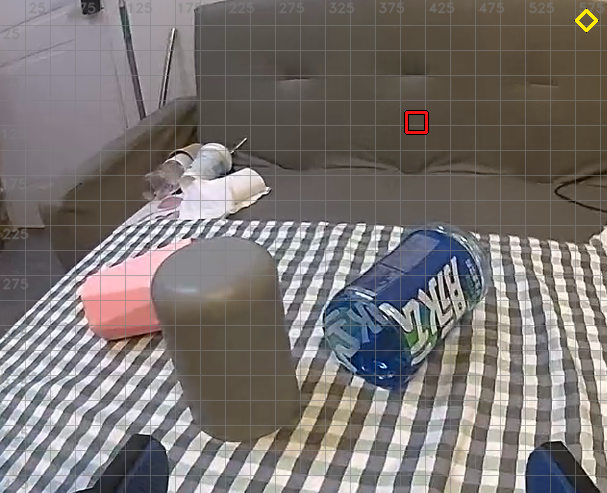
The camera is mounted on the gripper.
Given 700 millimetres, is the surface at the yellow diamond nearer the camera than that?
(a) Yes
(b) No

(b)

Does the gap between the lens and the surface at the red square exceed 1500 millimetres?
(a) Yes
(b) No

(b)

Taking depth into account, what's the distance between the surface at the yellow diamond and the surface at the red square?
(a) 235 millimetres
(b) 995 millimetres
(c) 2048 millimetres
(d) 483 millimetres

(d)

